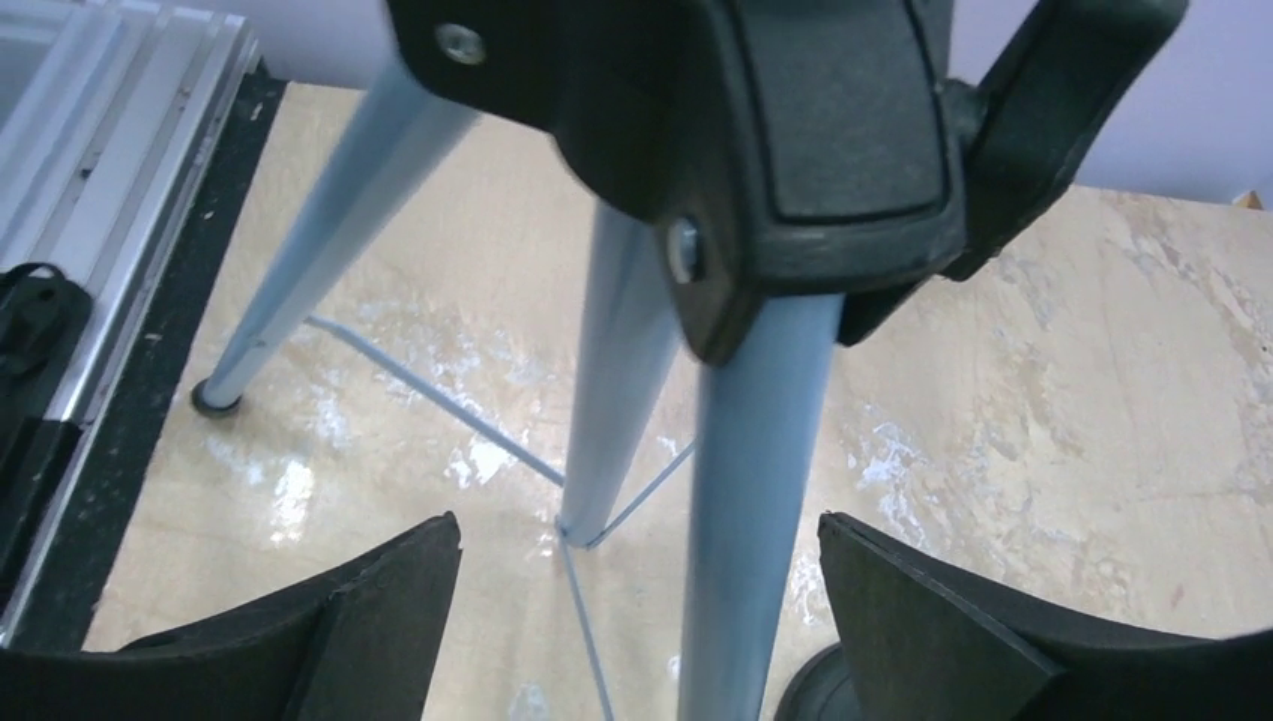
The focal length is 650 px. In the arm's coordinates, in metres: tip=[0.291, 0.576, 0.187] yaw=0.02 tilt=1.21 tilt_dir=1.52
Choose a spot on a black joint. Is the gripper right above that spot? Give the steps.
Black joint: pixel (796, 135)
Where the gripper would land: (637, 529)
Gap right in the image ≈ -0.008 m, after correcting for the viewing angle (in raw pixels, the point is right of the landing spot)
Gap up in the image ≈ 0.000 m
Image right, in the arm's axes = (cos(yaw), sin(yaw)) = (cos(0.02), sin(0.02)) = (1.000, 0.020)
Image up, in the arm's axes = (-sin(yaw), cos(yaw)) = (-0.020, 1.000)
Move = gap right · image right + gap up · image up = -0.008 · (1.000, 0.020) + 0.000 · (-0.020, 1.000) = (-0.008, 0.000) m
Target = tip + move = (0.291, 0.576) + (-0.008, 0.000) = (0.283, 0.576) m
Distance to move = √((-0.008)² + 0.000²) = 0.008 m
Lined up (within 0.02 m)? 0.008 < 0.02, so yes
